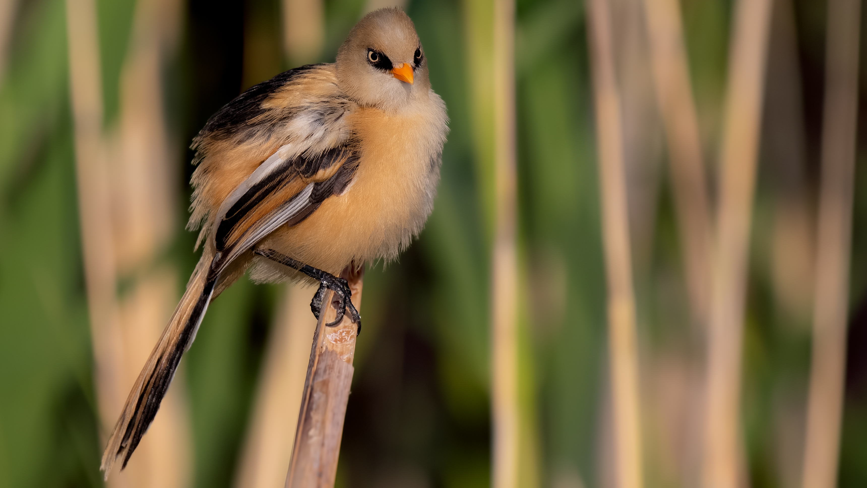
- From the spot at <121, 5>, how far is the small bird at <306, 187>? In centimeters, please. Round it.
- Approximately 7 centimeters.
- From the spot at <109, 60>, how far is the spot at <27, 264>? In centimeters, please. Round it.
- Approximately 6 centimeters.
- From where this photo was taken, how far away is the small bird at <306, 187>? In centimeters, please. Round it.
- Approximately 29 centimeters.
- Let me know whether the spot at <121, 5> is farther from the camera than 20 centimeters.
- Yes.
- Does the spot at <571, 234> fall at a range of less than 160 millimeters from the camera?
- No.
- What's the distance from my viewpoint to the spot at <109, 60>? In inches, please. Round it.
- Approximately 12 inches.
